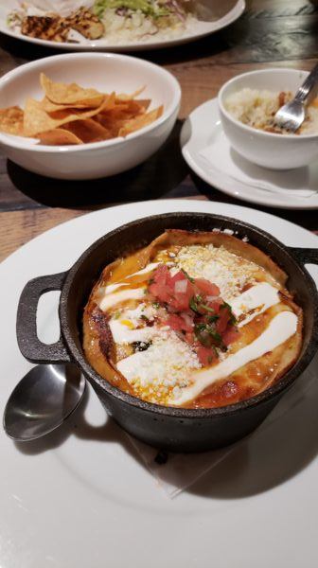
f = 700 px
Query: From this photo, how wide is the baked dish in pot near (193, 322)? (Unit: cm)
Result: 14.3 cm.
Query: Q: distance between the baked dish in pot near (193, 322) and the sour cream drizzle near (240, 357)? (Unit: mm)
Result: 38 mm.
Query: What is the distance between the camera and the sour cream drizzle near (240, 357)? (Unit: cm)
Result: 45.3 cm.
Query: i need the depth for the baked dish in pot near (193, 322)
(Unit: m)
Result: 0.457 m.
